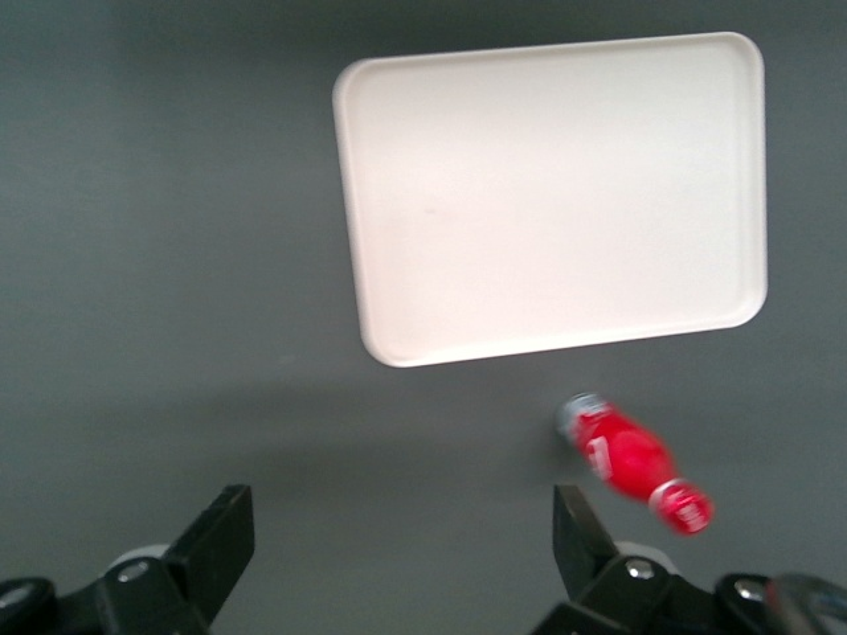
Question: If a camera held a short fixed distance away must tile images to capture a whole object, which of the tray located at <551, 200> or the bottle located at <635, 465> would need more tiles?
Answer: the tray

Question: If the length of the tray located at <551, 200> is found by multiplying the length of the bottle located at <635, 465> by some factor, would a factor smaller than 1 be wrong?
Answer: yes

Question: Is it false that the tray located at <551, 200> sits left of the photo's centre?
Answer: yes

